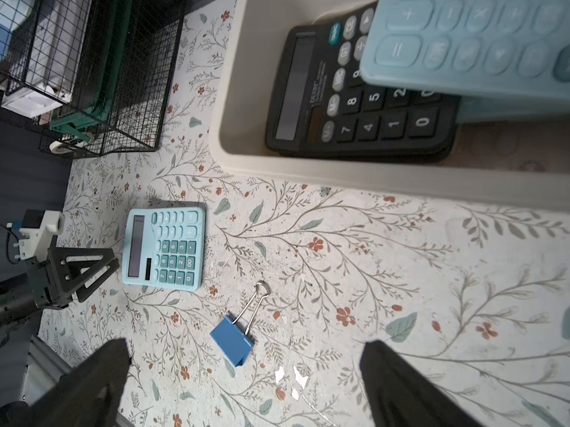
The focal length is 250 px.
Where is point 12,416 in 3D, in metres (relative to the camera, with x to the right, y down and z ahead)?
(-0.475, 0.332, 0.367)

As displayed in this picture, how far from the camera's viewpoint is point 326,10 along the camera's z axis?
0.28 meters

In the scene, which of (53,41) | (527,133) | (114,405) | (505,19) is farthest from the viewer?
(53,41)

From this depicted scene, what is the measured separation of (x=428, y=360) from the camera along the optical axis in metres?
0.25

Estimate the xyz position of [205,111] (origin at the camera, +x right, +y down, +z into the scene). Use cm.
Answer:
(-13.8, -16.4, 41.0)

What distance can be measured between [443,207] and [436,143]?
107 mm

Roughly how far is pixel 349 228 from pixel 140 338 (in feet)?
1.29

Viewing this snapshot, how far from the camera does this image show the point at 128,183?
1.578 feet

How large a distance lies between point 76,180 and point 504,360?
2.715 ft

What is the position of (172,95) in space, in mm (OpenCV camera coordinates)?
(-223, -215, 456)

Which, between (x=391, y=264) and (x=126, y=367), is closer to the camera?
(x=126, y=367)

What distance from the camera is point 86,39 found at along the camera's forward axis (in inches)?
12.72

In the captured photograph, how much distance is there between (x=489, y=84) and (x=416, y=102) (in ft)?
0.12

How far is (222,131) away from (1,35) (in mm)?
400

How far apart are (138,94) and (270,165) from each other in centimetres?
50.3

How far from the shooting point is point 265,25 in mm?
221

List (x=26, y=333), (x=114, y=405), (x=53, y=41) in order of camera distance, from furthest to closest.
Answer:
(x=26, y=333) → (x=53, y=41) → (x=114, y=405)

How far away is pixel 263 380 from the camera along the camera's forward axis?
0.999 feet

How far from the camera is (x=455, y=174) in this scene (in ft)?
0.42

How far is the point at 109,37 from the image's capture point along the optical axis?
0.36 m

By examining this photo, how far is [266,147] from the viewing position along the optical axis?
0.809 feet

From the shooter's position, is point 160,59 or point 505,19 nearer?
point 505,19

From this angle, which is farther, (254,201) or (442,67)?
(254,201)
